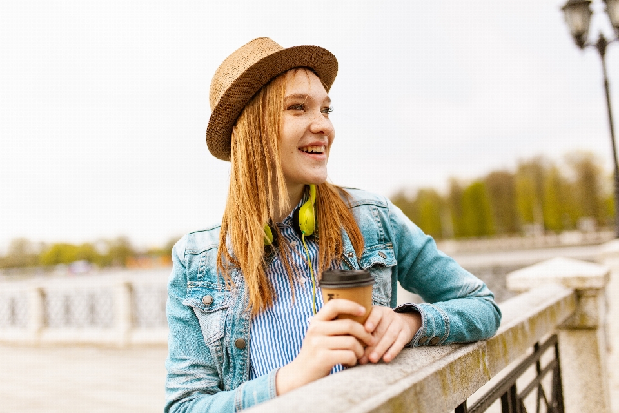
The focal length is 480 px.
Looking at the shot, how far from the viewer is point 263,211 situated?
62.9 inches

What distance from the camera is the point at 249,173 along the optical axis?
160 centimetres

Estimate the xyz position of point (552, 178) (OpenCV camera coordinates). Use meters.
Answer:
(20.77, -2.40, 41.44)

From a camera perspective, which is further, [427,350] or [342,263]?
[342,263]

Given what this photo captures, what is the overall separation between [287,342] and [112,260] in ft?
257

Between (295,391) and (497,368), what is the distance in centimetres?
104

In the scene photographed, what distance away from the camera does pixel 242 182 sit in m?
1.59

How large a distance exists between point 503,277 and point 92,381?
430 inches

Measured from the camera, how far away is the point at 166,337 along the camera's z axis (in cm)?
934

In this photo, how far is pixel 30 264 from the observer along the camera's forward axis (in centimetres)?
6712

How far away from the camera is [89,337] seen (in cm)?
1011

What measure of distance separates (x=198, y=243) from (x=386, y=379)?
2.77ft

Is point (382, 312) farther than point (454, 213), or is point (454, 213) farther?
point (454, 213)

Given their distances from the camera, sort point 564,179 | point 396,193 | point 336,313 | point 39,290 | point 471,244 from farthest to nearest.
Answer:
point 396,193 → point 471,244 → point 564,179 → point 39,290 → point 336,313

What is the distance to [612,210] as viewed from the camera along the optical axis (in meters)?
40.1

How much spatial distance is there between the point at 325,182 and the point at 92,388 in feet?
21.4

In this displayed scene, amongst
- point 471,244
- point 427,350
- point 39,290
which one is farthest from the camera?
point 471,244

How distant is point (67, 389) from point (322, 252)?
681 centimetres

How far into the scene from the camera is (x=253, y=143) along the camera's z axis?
1589 mm

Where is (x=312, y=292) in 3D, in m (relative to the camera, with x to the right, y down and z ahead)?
(0.01, 0.28, 1.57)

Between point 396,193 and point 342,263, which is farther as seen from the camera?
point 396,193

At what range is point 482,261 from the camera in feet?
86.6

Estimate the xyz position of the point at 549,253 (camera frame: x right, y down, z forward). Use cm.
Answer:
(1498, 292, 3030)
